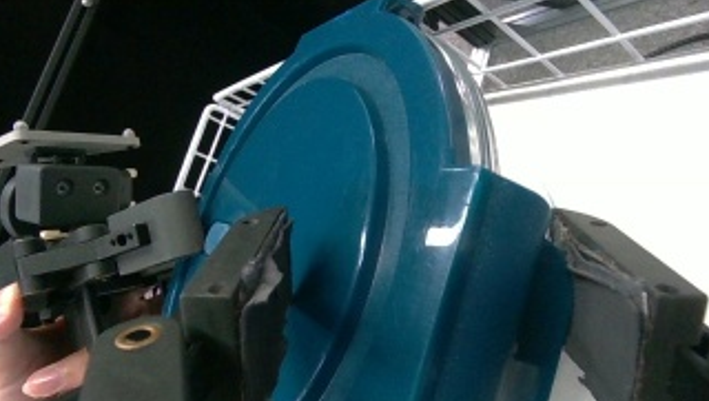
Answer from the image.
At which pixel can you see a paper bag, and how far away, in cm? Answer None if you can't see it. None
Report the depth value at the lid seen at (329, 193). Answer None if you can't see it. 9.9 centimetres
